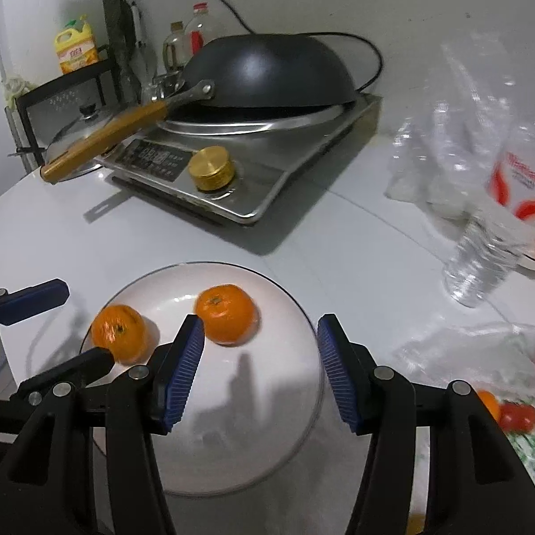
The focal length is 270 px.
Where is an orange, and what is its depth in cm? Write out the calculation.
Location: (225, 309)
Edge pixels: (213, 287), (241, 342)
Apparent size = sqrt((241 - 213)^2 + (342 - 287)^2) = 62 px
Actual size ≈ 4.4 cm
Distance = focal length * actual size / apparent size = 270 * 4.4 / 62 = 19.2 cm
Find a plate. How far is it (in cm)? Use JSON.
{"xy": [250, 411], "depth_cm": 16.0}
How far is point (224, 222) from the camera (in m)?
0.30
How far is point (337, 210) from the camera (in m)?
0.31
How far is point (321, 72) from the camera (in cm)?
31.8
